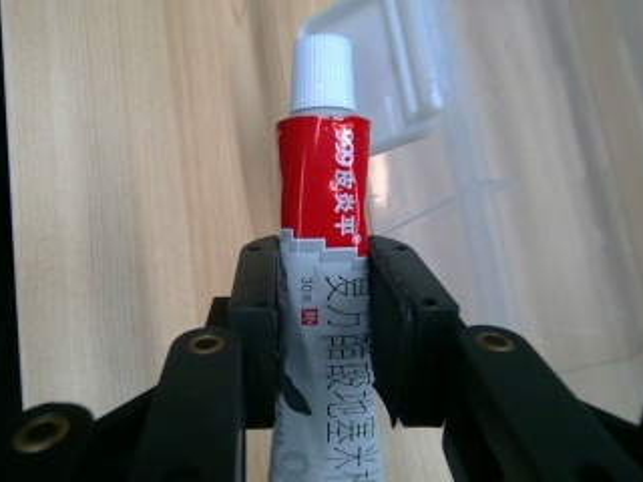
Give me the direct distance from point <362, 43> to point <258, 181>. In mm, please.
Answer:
about 88 mm
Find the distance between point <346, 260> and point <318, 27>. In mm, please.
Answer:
about 142 mm
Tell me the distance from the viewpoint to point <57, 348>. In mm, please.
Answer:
about 194 mm
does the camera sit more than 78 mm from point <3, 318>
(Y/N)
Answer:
Y
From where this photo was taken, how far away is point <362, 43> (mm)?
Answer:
about 186 mm
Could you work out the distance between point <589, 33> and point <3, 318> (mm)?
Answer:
about 403 mm
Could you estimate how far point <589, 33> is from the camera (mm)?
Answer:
about 318 mm
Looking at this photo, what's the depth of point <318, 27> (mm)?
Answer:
about 195 mm
